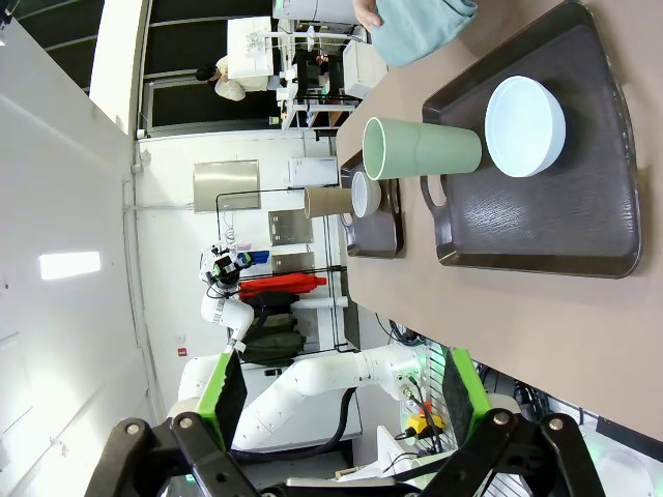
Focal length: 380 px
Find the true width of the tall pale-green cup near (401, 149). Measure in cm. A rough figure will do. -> 7 centimetres
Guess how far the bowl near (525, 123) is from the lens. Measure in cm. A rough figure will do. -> 36 centimetres
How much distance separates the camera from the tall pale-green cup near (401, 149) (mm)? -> 463 millimetres
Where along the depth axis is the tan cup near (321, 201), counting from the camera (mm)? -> 996 millimetres
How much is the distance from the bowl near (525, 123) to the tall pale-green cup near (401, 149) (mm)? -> 162 millimetres
